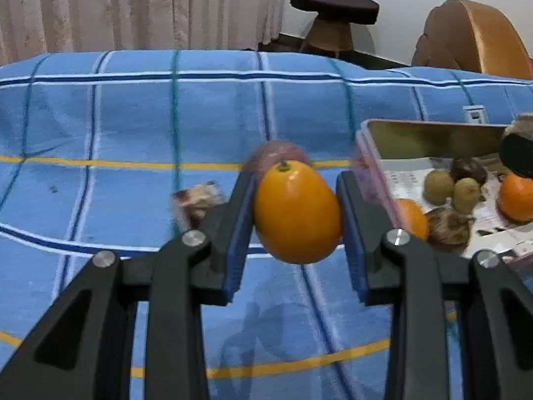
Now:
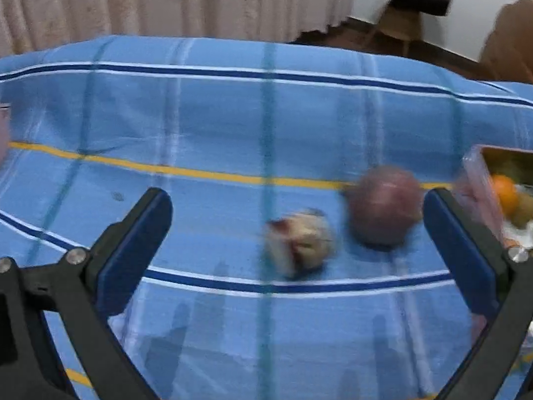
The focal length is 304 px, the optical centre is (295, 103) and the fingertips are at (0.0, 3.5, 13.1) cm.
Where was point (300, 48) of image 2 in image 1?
[202, 52]
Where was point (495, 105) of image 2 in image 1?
[390, 86]
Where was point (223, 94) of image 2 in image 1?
[137, 95]
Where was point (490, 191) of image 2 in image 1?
[377, 157]
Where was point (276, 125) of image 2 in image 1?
[182, 118]
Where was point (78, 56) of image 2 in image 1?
[18, 72]
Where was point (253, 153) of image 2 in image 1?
[165, 143]
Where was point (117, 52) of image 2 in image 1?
[50, 67]
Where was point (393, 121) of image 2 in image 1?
[287, 107]
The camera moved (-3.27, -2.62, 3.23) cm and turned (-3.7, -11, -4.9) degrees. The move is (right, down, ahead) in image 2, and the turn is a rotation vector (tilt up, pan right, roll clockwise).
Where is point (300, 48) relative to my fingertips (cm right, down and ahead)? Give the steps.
Same point in image 1: (202, 52)
Lens distortion: too large to triangulate
Depth ≈ 25.6 cm
Right of the camera = (x - centre x) × depth / focal length = (300 - 295) × 25.6 / 304 = 0.4 cm
Down from the camera = (y - centre y) × depth / focal length = (48 - 103) × 25.6 / 304 = -4.6 cm
Offset = (right, down, depth) - fingertips = (0.4, -4.6, 25.6) - (0.0, 3.5, 13.1) = (0.4, -8.1, 12.5) cm
Between the fingers? no
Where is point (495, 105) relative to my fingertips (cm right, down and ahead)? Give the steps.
Same point in image 1: (390, 86)
Lens distortion: too large to triangulate
Depth ≈ 23.2 cm
Right of the camera ≈ 18.0 cm
Down from the camera ≈ 0.1 cm
Offset = (right, down, depth) - fingertips = (18.0, 0.1, 23.2) - (0.0, 3.5, 13.1) = (18.0, -3.4, 10.1) cm
Between the fingers? no
